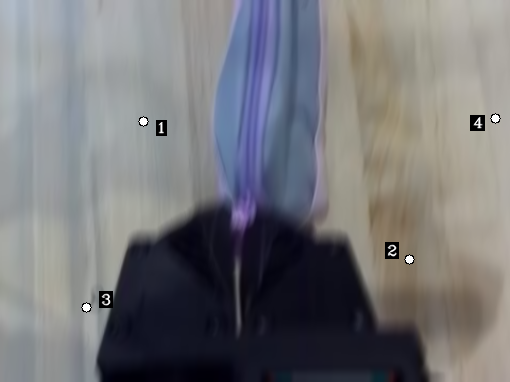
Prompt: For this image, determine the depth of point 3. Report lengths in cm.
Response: 32

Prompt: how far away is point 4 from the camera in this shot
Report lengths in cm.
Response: 30

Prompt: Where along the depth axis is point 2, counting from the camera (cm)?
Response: 30

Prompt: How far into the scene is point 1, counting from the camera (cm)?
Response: 33

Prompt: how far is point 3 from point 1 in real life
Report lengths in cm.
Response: 16

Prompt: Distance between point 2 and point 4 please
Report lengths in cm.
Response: 12

